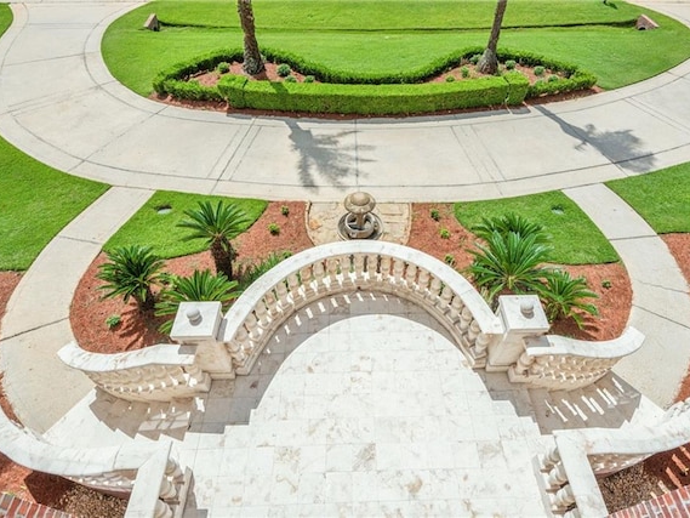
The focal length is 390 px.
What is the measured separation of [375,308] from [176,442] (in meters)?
4.56

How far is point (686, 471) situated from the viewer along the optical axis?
22.4ft

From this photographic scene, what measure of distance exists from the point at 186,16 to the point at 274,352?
85.6 ft

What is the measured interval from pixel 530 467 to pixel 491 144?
11688 millimetres

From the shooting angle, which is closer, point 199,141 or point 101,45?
point 199,141

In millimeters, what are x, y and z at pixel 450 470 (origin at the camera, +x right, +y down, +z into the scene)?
(1788, 3562, 6498)

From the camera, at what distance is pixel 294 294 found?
8.55 metres

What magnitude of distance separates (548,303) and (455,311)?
9.58 ft

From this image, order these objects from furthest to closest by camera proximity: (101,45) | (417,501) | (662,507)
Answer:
(101,45)
(417,501)
(662,507)

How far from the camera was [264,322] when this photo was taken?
26.5 ft

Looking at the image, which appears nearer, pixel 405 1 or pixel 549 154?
pixel 549 154

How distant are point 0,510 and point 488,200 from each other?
12496mm

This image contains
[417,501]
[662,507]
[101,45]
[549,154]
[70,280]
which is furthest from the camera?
[101,45]

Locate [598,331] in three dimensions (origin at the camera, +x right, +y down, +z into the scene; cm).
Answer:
(601, 173, 897)

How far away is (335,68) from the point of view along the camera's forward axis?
59.1 ft

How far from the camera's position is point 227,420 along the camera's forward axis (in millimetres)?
7228

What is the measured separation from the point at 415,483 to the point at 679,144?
53.5ft

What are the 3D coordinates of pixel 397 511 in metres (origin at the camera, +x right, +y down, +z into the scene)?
(0.84, 4.02, 6.17)

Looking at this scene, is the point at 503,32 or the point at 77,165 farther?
the point at 503,32

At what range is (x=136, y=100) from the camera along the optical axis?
17.8 meters

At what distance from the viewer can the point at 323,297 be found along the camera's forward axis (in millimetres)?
8881

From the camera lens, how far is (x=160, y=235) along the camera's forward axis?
38.4ft

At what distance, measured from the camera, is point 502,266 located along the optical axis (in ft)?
28.9
